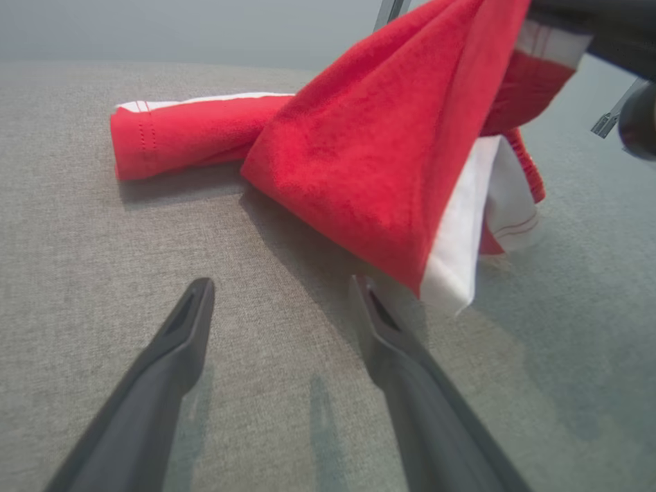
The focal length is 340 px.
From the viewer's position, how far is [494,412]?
0.174 meters

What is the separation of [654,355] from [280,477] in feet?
0.904

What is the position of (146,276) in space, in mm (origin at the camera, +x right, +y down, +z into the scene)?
(-82, 14, 146)

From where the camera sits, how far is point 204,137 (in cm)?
17.5

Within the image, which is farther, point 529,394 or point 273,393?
point 529,394

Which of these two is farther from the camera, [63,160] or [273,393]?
[63,160]

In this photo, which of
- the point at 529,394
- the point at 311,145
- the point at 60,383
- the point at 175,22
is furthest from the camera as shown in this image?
the point at 175,22

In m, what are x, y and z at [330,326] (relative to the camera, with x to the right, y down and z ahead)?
(0.000, 0.038, 0.162)

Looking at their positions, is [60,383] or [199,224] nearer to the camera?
[60,383]

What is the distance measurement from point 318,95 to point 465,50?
0.194ft

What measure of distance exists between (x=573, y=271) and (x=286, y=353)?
244 mm

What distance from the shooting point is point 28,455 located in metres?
0.097

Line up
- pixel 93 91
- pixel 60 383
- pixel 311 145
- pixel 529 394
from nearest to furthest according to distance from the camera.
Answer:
1. pixel 60 383
2. pixel 311 145
3. pixel 529 394
4. pixel 93 91

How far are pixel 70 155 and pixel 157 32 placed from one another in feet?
1.506

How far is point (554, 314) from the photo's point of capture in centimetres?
23.6

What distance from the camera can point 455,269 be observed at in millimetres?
119

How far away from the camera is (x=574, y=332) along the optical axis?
0.767ft

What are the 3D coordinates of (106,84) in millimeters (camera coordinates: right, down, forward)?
(-178, -131, 249)

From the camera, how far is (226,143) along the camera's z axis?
0.605 ft

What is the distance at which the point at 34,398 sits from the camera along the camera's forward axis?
0.106 metres

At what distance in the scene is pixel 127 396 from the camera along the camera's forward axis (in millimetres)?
63

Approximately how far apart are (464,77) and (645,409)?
0.232 m

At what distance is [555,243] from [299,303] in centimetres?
23.9
